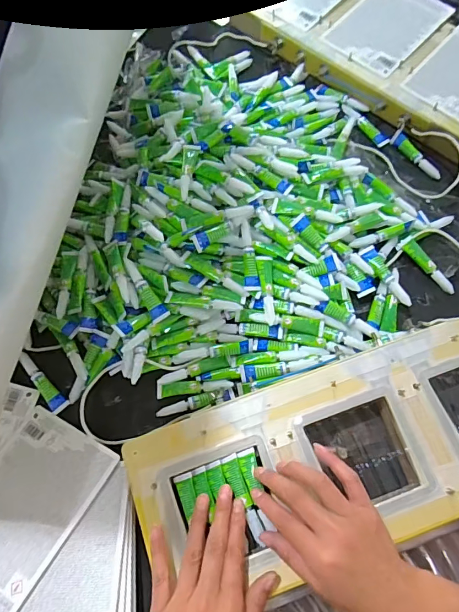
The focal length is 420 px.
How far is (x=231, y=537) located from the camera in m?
0.350

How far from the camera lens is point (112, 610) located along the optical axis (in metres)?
0.353

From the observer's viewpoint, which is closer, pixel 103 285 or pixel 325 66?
pixel 103 285

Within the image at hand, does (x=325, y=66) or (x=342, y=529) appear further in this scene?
(x=325, y=66)

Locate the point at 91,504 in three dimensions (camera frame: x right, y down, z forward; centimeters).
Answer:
(-13.2, 19.1, 40.0)

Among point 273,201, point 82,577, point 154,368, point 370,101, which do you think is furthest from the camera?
point 370,101

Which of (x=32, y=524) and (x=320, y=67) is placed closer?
(x=32, y=524)

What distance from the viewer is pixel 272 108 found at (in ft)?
1.844

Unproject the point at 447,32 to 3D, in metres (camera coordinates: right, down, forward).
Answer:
(0.301, -0.377, 0.584)

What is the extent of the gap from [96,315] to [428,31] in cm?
58.4

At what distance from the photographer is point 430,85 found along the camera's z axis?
552 mm

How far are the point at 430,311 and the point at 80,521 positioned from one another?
429 mm

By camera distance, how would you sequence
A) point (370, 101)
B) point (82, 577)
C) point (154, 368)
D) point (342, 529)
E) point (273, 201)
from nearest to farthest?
point (342, 529) → point (82, 577) → point (154, 368) → point (273, 201) → point (370, 101)

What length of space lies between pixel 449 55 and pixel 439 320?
37.4 cm

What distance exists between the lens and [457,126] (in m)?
0.525

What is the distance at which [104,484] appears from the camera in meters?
0.408

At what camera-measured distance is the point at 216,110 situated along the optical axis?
55.3 centimetres

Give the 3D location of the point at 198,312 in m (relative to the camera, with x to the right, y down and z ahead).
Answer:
(-0.034, 0.008, 0.458)

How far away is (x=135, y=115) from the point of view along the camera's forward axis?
58.1cm

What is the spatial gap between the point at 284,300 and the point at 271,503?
21.0 centimetres

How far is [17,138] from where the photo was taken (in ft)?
1.214

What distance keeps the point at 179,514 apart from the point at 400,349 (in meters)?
0.268
